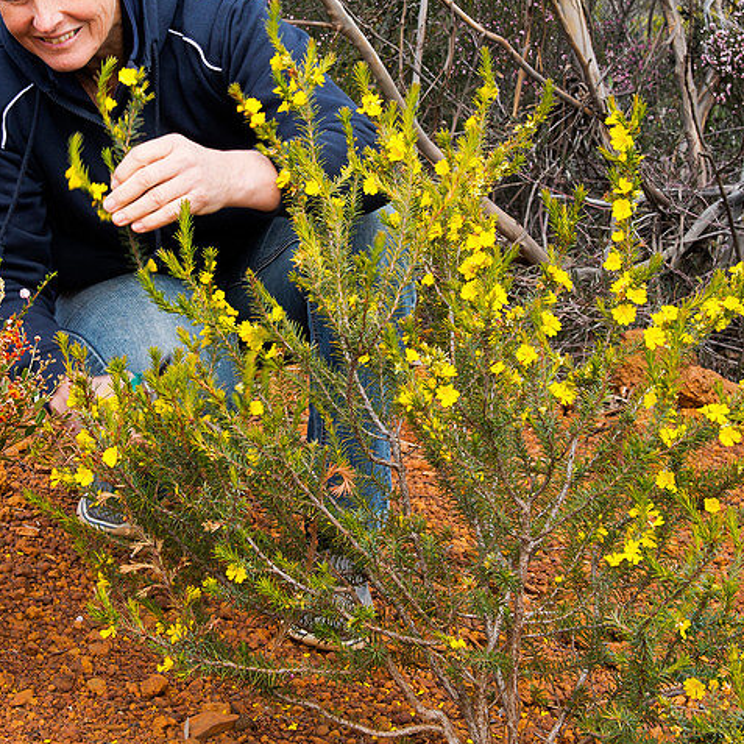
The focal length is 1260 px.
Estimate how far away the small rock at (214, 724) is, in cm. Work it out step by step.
Edge pixels: (183, 737), (238, 714)
Physical size ~ 8.4 cm
Apparent size = sqrt((238 - 183)**2 + (737 - 714)**2) = 60 px
Depth = focal length * physical size / apparent size = 1260 * 8.4 / 60 = 176.4 cm
